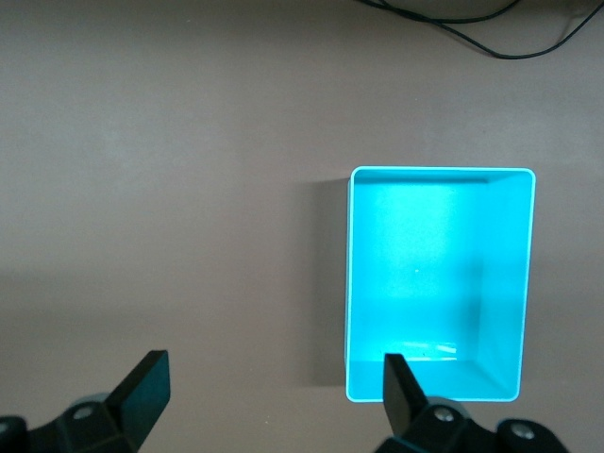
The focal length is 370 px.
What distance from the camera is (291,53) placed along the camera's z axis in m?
0.553

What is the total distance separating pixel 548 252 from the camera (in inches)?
23.10

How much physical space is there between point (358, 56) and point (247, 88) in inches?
6.91

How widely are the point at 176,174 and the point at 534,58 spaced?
58.2 centimetres

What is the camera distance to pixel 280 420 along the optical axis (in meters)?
0.609

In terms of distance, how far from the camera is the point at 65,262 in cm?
57.9

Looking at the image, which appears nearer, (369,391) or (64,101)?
(369,391)

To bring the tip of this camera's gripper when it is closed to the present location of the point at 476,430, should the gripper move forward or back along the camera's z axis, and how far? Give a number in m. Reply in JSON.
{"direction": "back", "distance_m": 0.060}

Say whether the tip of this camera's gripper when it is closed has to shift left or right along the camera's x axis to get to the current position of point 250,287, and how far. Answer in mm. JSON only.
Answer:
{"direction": "left", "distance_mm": 75}

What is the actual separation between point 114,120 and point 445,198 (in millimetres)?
530

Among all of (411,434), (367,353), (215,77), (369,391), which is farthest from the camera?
(367,353)

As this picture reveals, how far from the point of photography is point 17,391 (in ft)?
1.964

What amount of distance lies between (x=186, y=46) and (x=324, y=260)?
390mm

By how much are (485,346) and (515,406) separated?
13.0 cm

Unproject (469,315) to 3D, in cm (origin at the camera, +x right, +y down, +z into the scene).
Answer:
(27.0, 14.4, 59.4)

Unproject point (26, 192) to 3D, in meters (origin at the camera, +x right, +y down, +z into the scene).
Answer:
(-0.436, -0.055, 0.568)

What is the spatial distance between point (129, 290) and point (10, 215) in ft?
0.717

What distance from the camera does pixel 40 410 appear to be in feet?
1.975

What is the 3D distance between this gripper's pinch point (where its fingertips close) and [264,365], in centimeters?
47.0

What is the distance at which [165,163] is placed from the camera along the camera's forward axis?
0.566 meters

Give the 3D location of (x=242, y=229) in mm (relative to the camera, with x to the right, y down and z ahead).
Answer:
(-98, 3, 577)

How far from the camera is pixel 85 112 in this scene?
1.829 ft

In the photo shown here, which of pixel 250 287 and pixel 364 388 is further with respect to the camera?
pixel 250 287

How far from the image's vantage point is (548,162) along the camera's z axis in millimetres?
573

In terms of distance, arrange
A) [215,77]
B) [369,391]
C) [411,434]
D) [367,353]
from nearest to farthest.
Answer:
[411,434]
[369,391]
[215,77]
[367,353]

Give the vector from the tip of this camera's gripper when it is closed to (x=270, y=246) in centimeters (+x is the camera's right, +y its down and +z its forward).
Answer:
(-4.3, -3.0, 41.7)

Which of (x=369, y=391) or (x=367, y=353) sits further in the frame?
(x=367, y=353)
